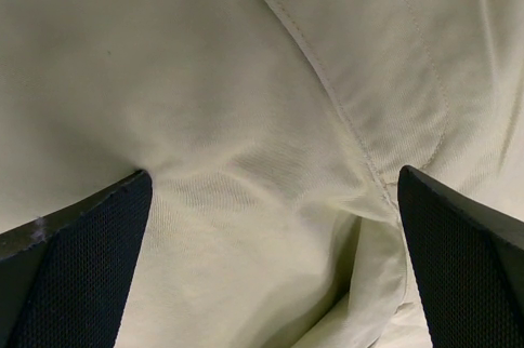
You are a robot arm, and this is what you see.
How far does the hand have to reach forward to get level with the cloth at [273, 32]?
0.028 metres.
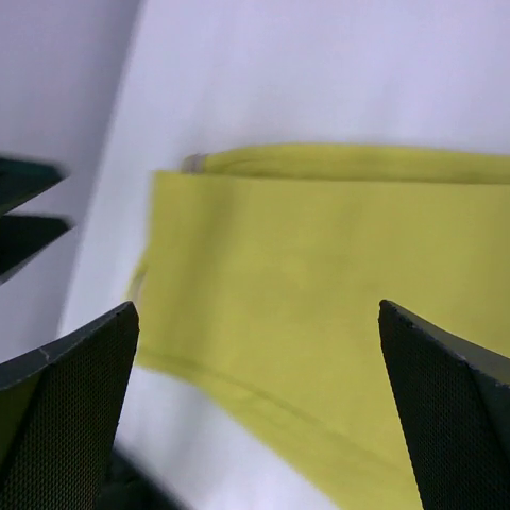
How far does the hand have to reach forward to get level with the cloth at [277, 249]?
0.171 metres.
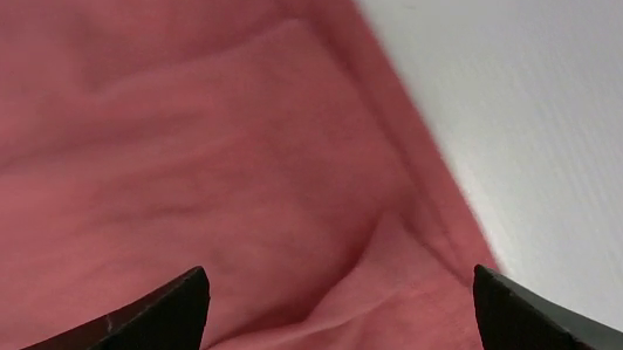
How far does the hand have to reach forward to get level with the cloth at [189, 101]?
0.091 metres.
